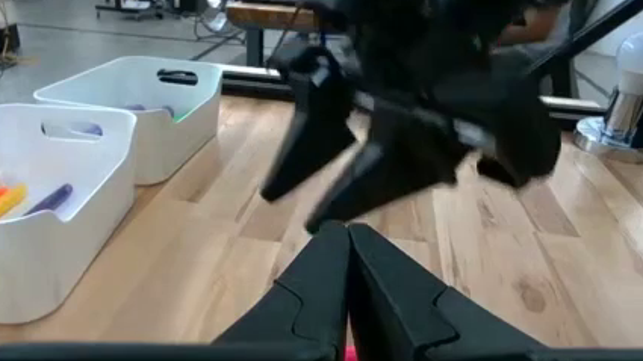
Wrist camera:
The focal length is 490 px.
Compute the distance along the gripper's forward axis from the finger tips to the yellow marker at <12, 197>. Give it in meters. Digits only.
0.298
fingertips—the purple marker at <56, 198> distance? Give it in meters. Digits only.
0.410
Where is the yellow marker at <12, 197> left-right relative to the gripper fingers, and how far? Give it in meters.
left: 0.275
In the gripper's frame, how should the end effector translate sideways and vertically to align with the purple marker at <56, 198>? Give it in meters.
left: 0.241 and down: 0.126
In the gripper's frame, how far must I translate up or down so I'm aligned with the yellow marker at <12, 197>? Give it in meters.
down: 0.120
